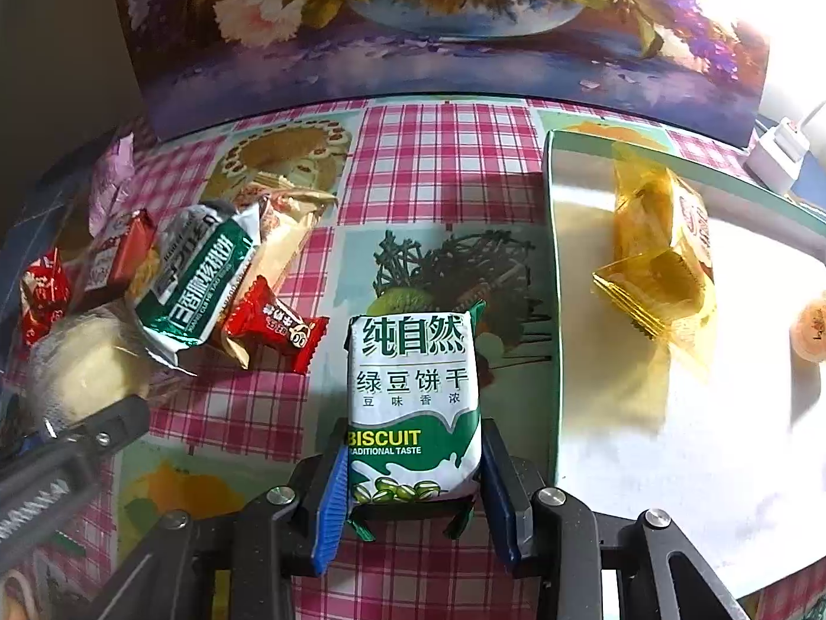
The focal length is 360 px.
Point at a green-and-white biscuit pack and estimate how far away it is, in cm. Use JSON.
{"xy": [414, 400], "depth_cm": 10.6}
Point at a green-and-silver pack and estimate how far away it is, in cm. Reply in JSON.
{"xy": [198, 288], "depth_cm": 12.5}
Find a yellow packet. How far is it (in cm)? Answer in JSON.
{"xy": [660, 264], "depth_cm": 11.7}
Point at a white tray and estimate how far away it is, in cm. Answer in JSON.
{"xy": [701, 447], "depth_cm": 12.2}
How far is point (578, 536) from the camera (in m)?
0.06
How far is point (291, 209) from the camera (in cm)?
16.1
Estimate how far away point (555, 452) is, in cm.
10.9
